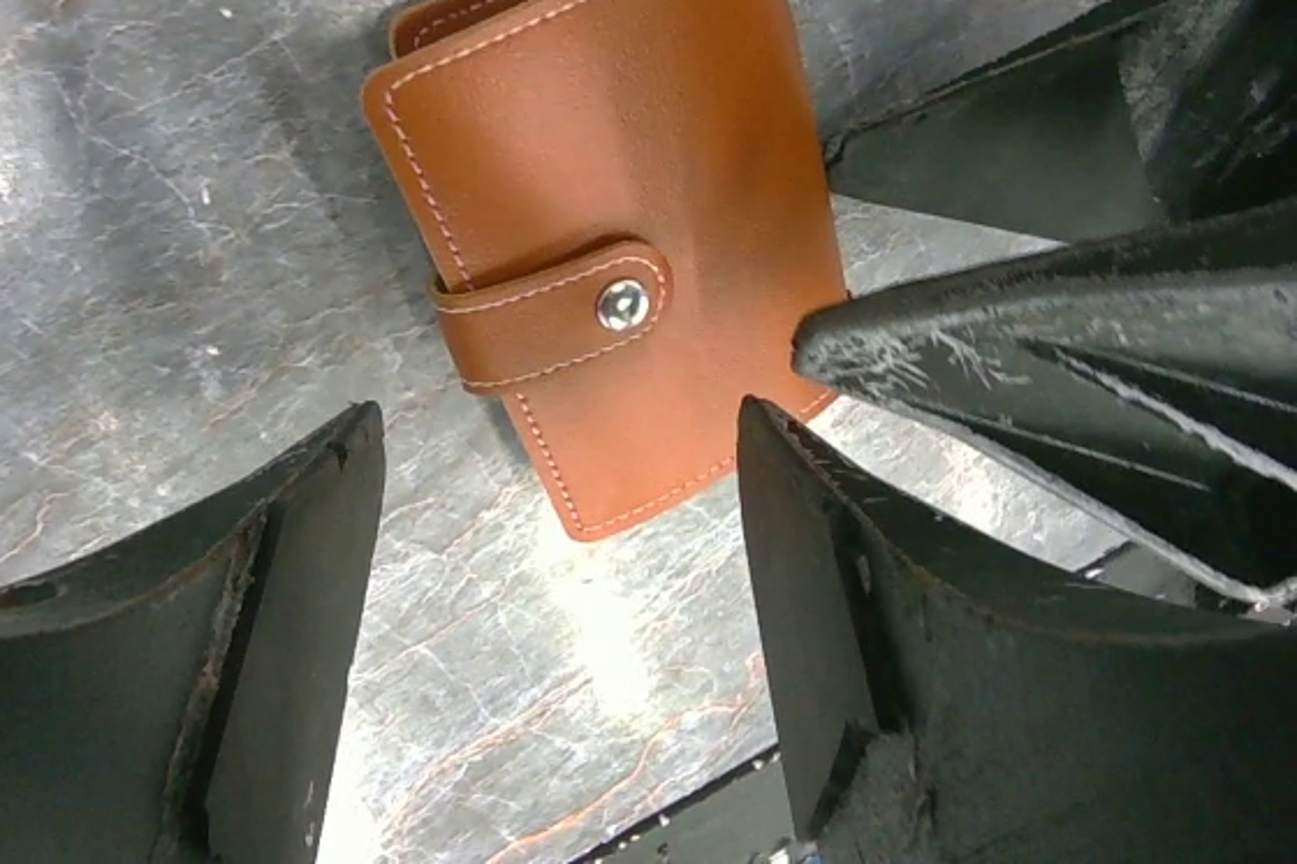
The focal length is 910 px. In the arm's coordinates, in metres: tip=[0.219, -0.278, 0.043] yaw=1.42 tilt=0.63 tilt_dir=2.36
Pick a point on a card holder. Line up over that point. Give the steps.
Card holder: at (589, 116)
Going straight down, the gripper lands at: (526, 395)
Offset right in the image ≈ 0.011 m
Offset up in the image ≈ 0.049 m
Image right, in the arm's axes = (cos(yaw), sin(yaw)) = (cos(1.42), sin(1.42)) = (0.150, 0.989)
Image up, in the arm's axes = (-sin(yaw), cos(yaw)) = (-0.989, 0.150)
Move = offset right × image right + offset up × image up = 0.011 × (0.150, 0.989) + 0.049 × (-0.989, 0.150) = (-0.047, 0.018) m
New position = tip + move = (0.219, -0.278) + (-0.047, 0.018) = (0.172, -0.260) m
Distance to move = √((-0.047)² + 0.018²) = 0.050 m
Lined up before moving (within 0.02 m)? 0.050 ≥ 0.02, so no
